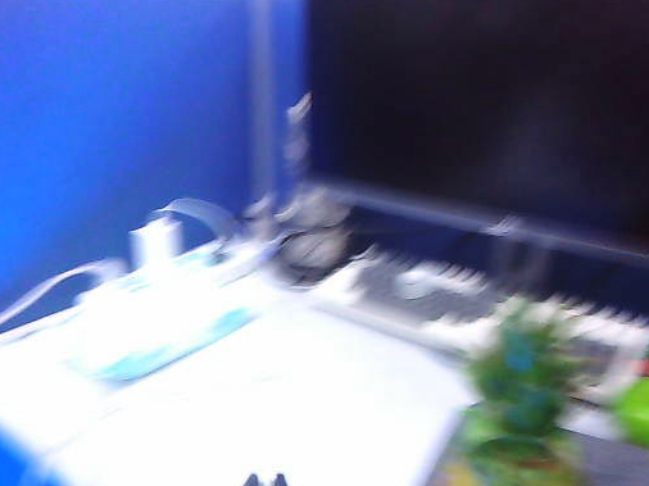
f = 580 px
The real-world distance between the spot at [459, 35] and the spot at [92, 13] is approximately 485 millimeters.
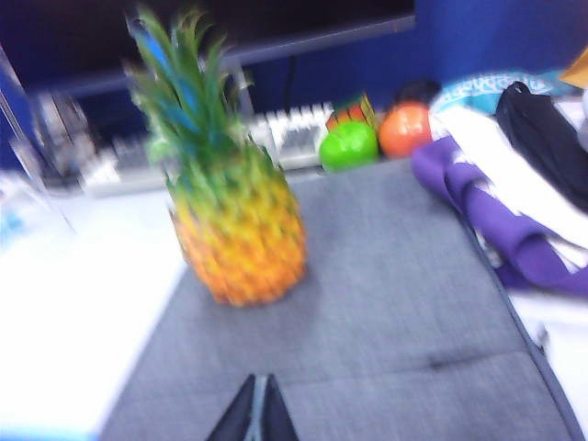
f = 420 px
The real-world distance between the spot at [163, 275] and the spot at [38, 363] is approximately 136 millimeters.
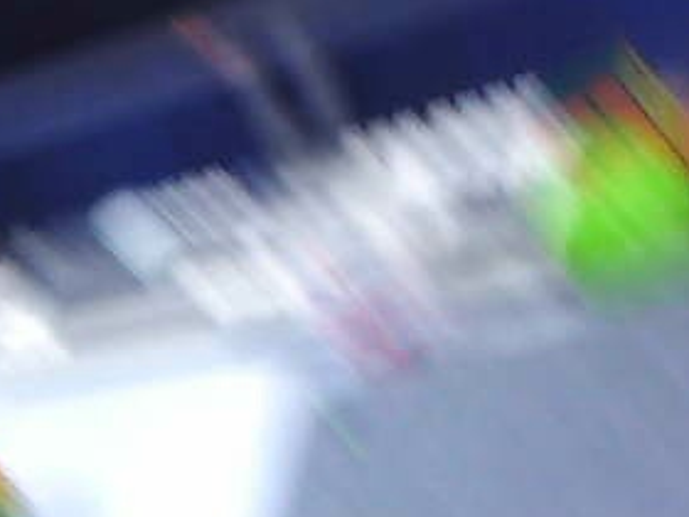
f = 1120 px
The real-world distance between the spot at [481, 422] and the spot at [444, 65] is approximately 354 millimeters.
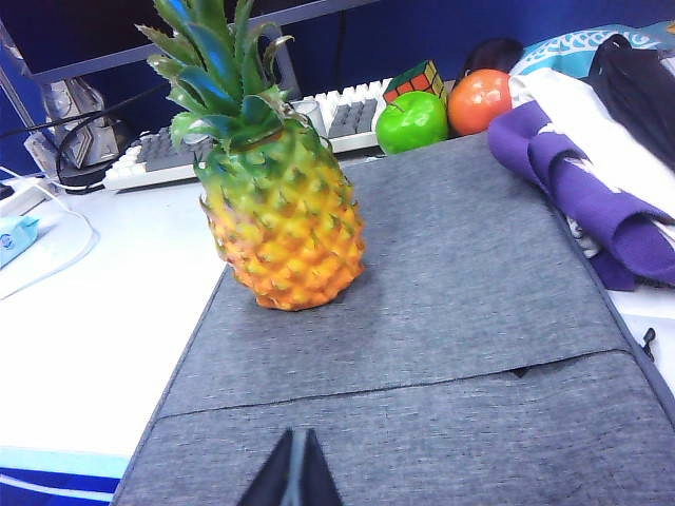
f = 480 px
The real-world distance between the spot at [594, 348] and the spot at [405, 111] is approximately 343 millimeters.
